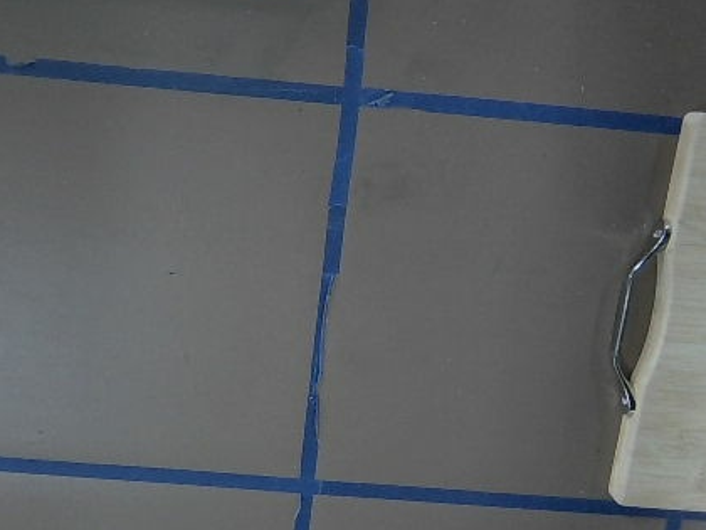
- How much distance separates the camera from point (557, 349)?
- 47.8cm
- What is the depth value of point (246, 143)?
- 43.6cm
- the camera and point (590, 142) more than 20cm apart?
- yep
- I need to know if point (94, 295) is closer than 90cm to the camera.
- yep
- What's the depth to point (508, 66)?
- 44.0cm
